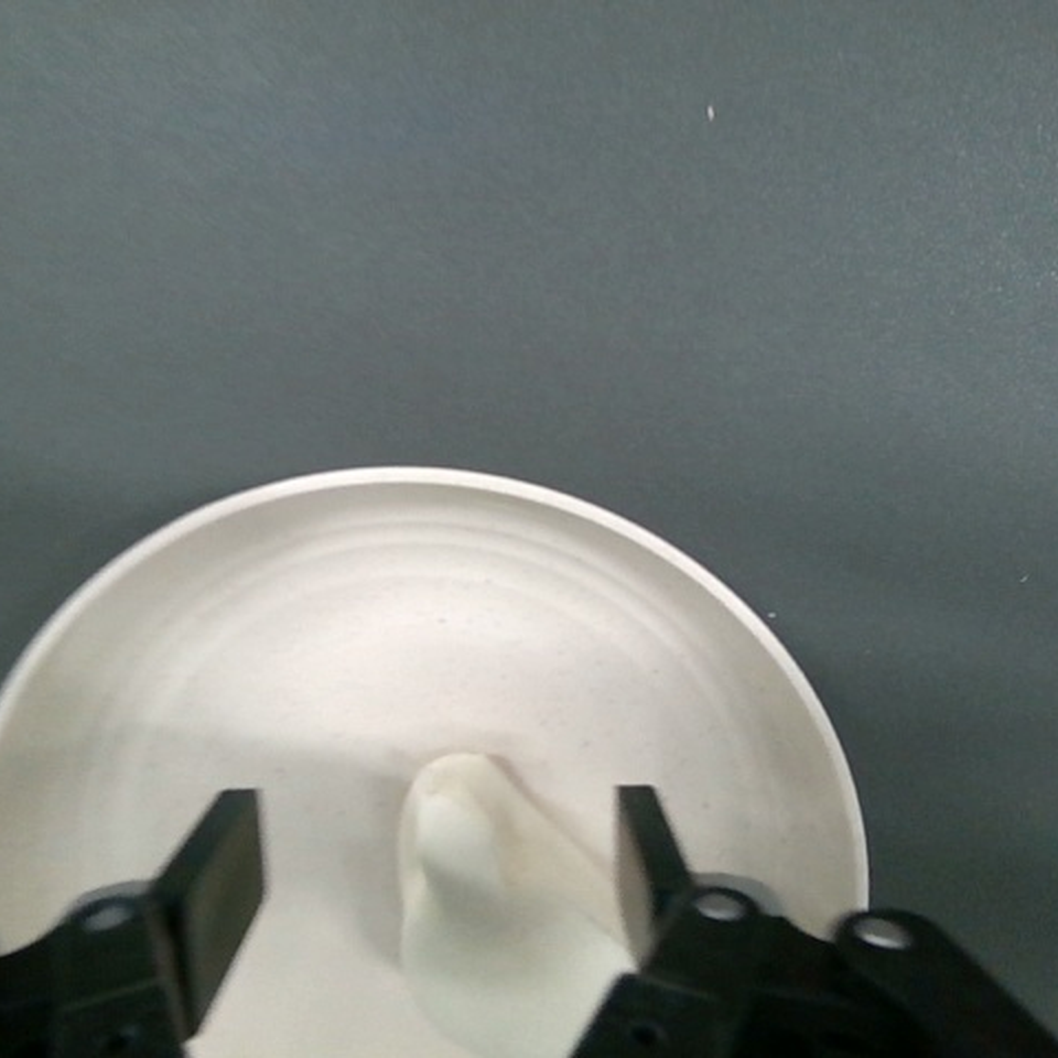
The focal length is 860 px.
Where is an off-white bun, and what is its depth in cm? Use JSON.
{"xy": [488, 893], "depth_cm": 19.1}
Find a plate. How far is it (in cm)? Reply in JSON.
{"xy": [336, 598], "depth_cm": 19.3}
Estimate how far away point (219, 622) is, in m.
0.194
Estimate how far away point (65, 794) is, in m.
0.194
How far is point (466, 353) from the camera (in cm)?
19.0
